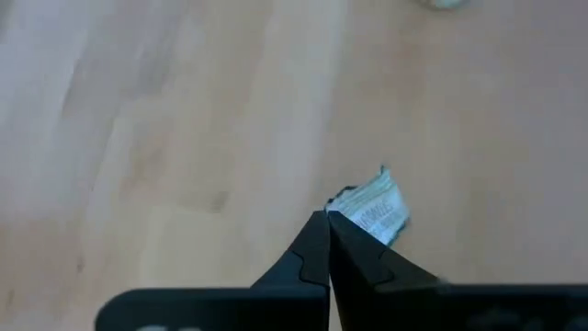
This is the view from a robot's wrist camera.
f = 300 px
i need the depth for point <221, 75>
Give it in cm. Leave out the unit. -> 18.2
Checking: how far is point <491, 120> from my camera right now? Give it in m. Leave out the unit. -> 0.148
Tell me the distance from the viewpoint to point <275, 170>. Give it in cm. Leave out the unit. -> 16.5
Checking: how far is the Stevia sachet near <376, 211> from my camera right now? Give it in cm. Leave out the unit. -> 14.5
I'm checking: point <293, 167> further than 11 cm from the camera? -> yes
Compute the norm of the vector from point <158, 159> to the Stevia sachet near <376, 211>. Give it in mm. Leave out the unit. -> 130
